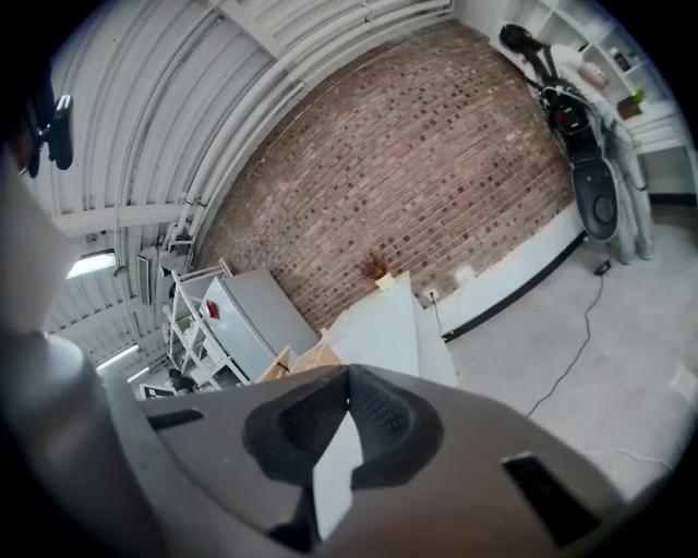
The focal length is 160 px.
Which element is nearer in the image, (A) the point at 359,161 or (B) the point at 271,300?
(A) the point at 359,161

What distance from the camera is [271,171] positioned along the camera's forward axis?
1306mm

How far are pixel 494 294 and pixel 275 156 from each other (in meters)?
2.267

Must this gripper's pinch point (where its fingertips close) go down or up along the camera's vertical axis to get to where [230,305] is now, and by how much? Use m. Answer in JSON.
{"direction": "down", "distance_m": 0.121}

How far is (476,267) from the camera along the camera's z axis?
1.082 metres

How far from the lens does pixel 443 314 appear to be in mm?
1218

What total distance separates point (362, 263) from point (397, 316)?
2.599ft

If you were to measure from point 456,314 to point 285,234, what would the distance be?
1640 mm

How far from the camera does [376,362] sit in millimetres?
409

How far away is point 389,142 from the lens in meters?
1.006

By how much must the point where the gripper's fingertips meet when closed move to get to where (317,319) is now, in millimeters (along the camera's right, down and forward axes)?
(-312, 328, 1475)

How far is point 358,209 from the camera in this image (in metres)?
1.214

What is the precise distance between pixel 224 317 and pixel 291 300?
26.00 inches

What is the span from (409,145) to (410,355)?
1.373m

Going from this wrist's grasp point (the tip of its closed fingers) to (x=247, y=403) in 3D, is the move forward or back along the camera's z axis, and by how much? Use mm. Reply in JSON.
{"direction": "back", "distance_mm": 52}

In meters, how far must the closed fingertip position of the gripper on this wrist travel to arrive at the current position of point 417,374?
0.254

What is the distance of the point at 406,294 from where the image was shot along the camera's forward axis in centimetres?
71.1

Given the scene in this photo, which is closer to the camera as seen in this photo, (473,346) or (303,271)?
(473,346)

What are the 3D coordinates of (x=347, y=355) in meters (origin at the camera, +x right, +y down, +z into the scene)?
(-0.011, 0.267, 0.558)

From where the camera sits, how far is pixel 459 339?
117.5cm

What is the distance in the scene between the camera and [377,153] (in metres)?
1.054

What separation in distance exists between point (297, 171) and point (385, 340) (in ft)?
4.883

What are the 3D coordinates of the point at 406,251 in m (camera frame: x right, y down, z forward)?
(0.424, -0.229, 1.201)

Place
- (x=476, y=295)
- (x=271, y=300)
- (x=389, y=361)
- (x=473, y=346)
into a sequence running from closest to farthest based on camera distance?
(x=389, y=361) < (x=473, y=346) < (x=476, y=295) < (x=271, y=300)

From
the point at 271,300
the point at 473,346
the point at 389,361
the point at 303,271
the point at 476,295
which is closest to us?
the point at 389,361

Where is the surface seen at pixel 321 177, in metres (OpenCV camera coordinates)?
(-0.240, -0.860, 1.212)

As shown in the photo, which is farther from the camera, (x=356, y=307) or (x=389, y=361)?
(x=356, y=307)
